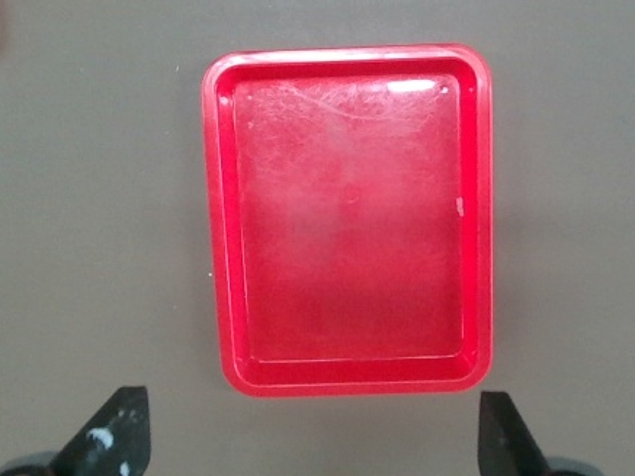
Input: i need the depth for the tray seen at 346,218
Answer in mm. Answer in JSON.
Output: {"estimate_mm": 559}
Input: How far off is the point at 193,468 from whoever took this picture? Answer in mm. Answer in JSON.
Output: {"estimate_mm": 630}
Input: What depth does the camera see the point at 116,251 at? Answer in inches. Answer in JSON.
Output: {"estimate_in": 23}
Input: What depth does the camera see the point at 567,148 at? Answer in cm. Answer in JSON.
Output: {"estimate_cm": 53}
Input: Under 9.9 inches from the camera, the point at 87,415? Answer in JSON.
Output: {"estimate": false}
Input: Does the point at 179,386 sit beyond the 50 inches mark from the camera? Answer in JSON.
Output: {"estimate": false}
